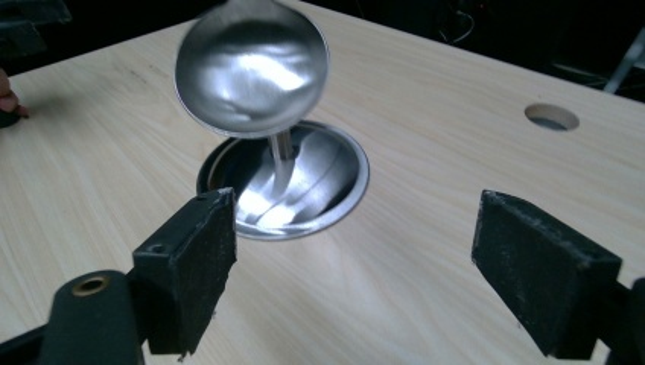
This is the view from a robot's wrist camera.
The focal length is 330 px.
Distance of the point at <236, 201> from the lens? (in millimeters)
265 millimeters
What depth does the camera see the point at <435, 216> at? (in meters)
0.248 meters
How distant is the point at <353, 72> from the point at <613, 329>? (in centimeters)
38.5 centimeters
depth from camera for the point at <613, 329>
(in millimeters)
61 millimeters
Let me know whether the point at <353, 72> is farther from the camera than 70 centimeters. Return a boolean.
False
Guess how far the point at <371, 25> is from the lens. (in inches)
20.0 inches
